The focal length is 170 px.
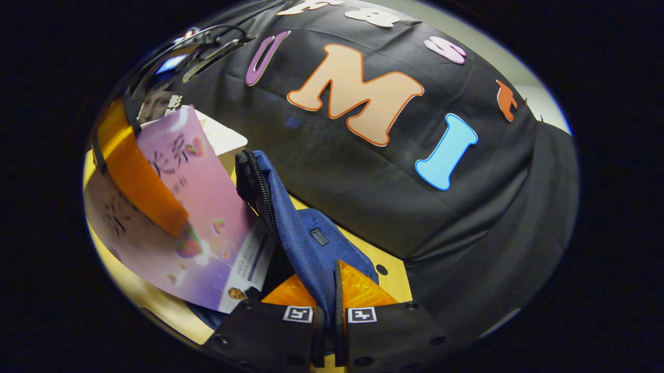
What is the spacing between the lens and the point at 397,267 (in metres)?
0.569

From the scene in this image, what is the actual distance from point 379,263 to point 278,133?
651 millimetres

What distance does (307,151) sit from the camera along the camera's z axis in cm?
55.5

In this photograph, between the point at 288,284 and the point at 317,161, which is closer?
the point at 288,284

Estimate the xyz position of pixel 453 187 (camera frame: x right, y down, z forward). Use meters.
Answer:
(0.446, -0.016, 0.501)

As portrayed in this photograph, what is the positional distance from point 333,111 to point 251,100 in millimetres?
340

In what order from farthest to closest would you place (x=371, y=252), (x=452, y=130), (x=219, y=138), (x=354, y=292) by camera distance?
(x=371, y=252) > (x=452, y=130) > (x=219, y=138) > (x=354, y=292)

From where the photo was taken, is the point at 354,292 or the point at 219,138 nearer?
the point at 354,292

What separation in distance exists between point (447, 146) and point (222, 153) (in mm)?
636

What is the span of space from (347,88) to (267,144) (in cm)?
36.3

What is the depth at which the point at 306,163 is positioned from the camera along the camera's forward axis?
0.572 meters

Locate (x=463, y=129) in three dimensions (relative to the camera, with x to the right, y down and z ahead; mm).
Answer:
(465, -249, 417)

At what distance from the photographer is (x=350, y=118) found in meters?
0.483

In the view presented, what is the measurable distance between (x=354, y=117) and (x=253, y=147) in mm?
408

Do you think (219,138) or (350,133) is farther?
(350,133)

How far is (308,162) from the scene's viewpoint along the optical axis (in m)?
0.570

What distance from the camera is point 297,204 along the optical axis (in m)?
0.607

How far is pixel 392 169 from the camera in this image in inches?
20.58

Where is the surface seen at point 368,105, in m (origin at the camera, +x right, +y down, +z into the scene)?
(0.112, -0.306, 0.451)

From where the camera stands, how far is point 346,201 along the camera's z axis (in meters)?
0.594

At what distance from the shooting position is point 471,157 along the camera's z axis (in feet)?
1.466

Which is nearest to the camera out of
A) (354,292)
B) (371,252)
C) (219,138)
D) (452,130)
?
(354,292)

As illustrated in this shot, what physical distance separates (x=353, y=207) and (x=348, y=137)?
280mm
